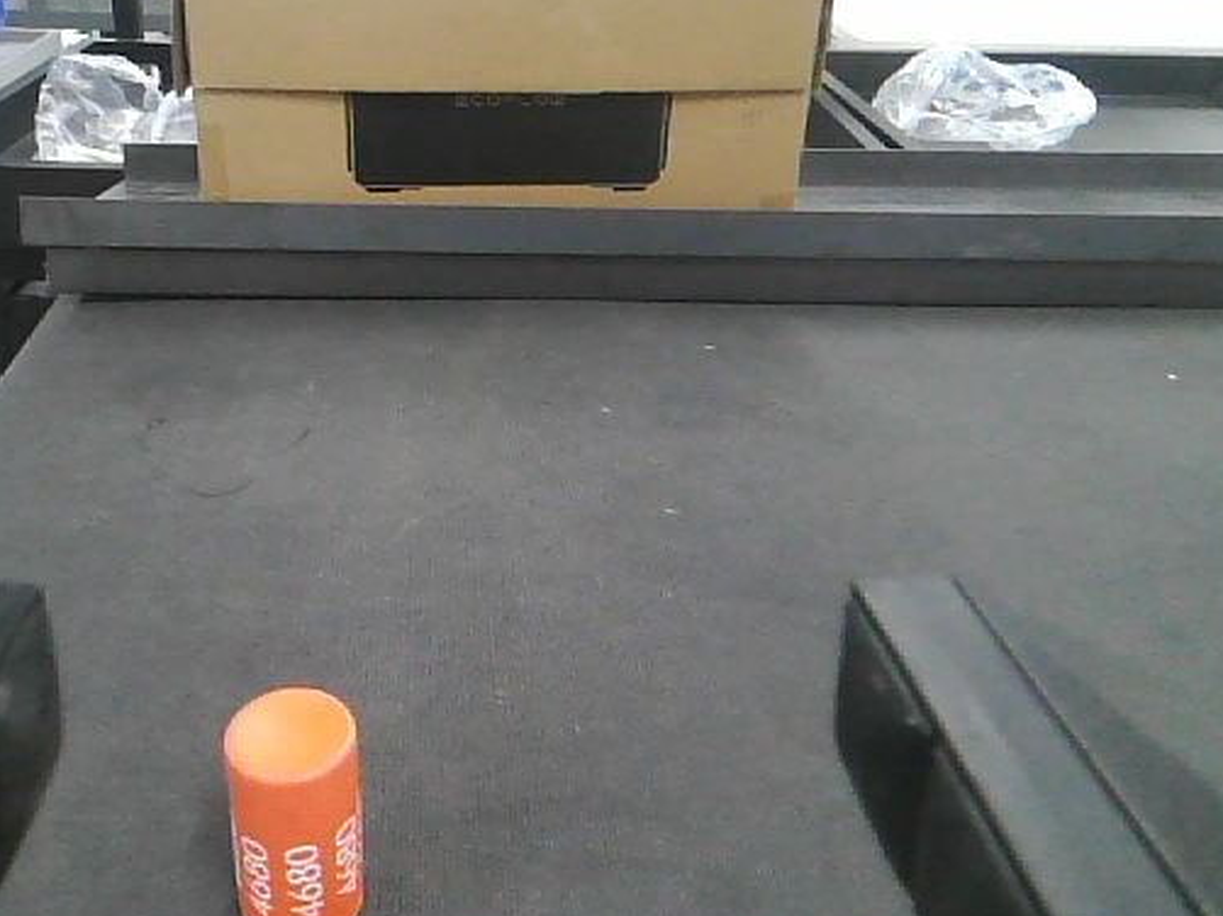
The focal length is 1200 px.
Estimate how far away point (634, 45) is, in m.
0.876
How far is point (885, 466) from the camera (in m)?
0.728
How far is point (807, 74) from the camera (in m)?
0.888
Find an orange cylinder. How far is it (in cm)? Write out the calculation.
Position in the image: (293, 751)
Edge pixels: (231, 821), (362, 813)
Apparent size = √((362 - 231)² + (821 - 813)²) = 131 px
Physical size ≈ 4.5 cm
Depth = focal length · physical size / apparent size = 1200 · 4.5 / 131 = 41.2 cm
